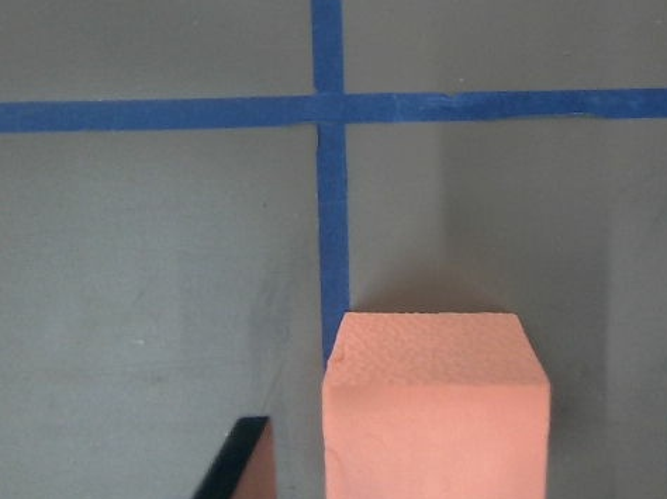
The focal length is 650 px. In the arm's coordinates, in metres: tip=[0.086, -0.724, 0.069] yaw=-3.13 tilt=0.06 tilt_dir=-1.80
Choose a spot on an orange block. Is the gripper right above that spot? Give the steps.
Orange block: at (436, 398)
Spot straight below the gripper: (464, 412)
Error right in the picture ≈ -0.007 m
Error up in the picture ≈ 0.004 m
Picture right, in the arm's axes = (cos(yaw), sin(yaw)) = (cos(-3.13), sin(-3.13)) = (-1.000, -0.012)
Picture up, in the arm's axes = (-sin(yaw), cos(yaw)) = (0.012, -1.000)
Move = error right · picture right + error up · picture up = -0.007 · (-1.000, -0.012) + 0.004 · (0.012, -1.000) = (0.007, -0.004) m
Target = tip + move = (0.086, -0.724) + (0.007, -0.004) = (0.093, -0.728) m
Distance to move = √(0.007² + (-0.004)²) = 0.008 m
Lined up (within 0.02 m)? 0.008 < 0.02, so yes
